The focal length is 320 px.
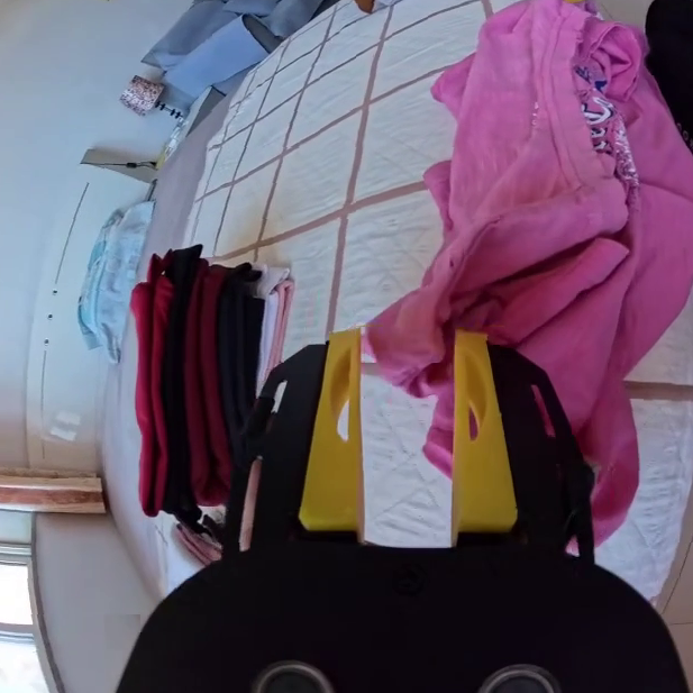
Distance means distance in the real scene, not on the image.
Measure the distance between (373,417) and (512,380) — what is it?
0.705ft

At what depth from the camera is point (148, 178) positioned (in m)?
1.694

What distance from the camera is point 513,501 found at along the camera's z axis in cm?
6.0

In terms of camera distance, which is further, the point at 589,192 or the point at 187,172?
the point at 187,172

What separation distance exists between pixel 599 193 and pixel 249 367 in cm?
38.6

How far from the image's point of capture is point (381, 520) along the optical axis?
27.4 centimetres

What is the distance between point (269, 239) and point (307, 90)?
35.7 cm

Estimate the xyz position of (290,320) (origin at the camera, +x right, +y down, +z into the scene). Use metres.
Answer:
(-0.074, -0.033, 0.409)

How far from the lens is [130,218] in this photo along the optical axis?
1.398 meters

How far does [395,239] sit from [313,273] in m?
0.123

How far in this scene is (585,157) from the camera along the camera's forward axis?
14.1 cm

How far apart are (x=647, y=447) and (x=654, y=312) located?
0.097m

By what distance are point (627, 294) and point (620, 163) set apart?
0.091 metres

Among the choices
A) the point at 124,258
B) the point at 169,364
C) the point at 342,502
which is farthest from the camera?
the point at 124,258

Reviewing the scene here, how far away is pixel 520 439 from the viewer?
0.238 feet

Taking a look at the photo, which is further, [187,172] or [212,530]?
[187,172]

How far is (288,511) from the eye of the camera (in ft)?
0.220

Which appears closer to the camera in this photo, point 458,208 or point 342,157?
point 458,208

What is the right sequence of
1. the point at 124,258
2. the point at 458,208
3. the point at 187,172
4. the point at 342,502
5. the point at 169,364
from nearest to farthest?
the point at 342,502 → the point at 458,208 → the point at 169,364 → the point at 187,172 → the point at 124,258

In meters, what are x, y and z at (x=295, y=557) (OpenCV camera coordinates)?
(-0.011, 0.040, 0.053)

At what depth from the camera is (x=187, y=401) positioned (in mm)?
327

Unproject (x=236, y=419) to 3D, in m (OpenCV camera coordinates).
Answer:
(-0.133, 0.087, 0.365)

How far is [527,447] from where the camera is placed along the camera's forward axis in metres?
0.070
